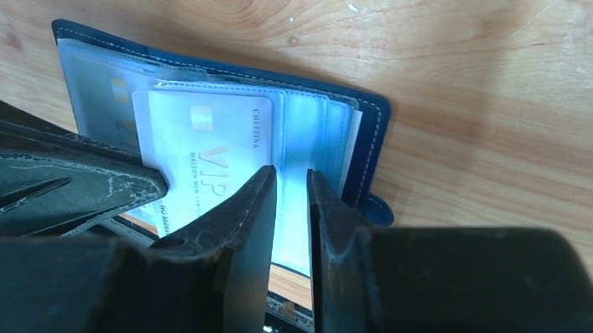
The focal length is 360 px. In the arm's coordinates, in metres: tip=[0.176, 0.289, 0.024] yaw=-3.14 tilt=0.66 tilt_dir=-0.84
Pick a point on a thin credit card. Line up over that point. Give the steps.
Thin credit card: at (208, 144)
Going straight down, the gripper lands at: (293, 173)
Offset right in the picture ≈ -0.032 m
Offset up in the picture ≈ 0.013 m
Picture right, in the arm's axes = (cos(yaw), sin(yaw)) = (cos(-3.14), sin(-3.14)) = (-1.000, -0.002)
Picture up, in the arm's axes = (-sin(yaw), cos(yaw)) = (0.002, -1.000)
Move = offset right × picture right + offset up × picture up = -0.032 × (-1.000, -0.002) + 0.013 × (0.002, -1.000) = (0.032, -0.013) m
Goal = tip + move = (0.176, 0.289) + (0.032, -0.013) = (0.208, 0.276) m
Distance to move = √(0.032² + (-0.013)²) = 0.035 m
Lined up already (within 0.02 m)? 0.035 ≥ 0.02, so no
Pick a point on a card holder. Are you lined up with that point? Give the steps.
Card holder: at (172, 67)
Going straight down, the gripper lands at: (293, 173)
Offset right in the picture ≈ -0.048 m
Offset up in the picture ≈ 0.043 m
Picture right, in the arm's axes = (cos(yaw), sin(yaw)) = (cos(-3.14), sin(-3.14)) = (-1.000, -0.002)
Picture up, in the arm's axes = (-sin(yaw), cos(yaw)) = (0.002, -1.000)
Move = offset right × picture right + offset up × picture up = -0.048 × (-1.000, -0.002) + 0.043 × (0.002, -1.000) = (0.048, -0.043) m
Goal = tip + move = (0.176, 0.289) + (0.048, -0.043) = (0.224, 0.246) m
Distance to move = √(0.048² + (-0.043)²) = 0.064 m
Lined up (within 0.02 m)? 0.064 ≥ 0.02, so no
